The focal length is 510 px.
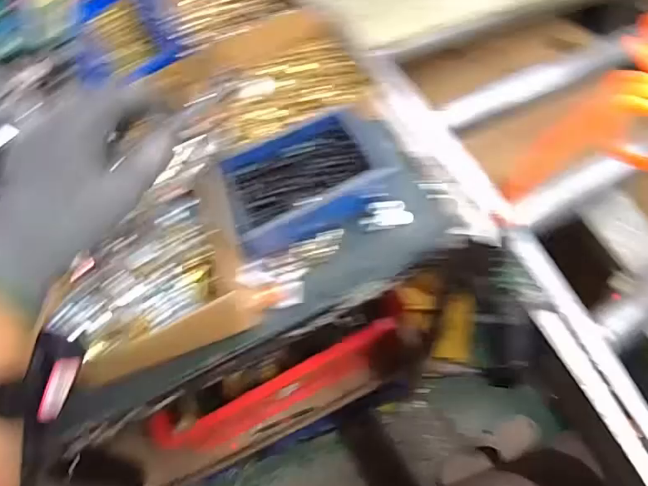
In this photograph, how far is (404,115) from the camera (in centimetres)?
54.7

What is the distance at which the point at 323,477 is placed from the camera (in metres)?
1.046

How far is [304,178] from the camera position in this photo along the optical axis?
1.489 ft

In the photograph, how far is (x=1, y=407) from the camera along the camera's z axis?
0.780ft

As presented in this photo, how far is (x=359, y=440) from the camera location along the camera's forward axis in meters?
1.095

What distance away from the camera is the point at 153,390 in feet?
1.343

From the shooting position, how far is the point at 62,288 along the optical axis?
43.5 cm

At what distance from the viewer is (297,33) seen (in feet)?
1.784
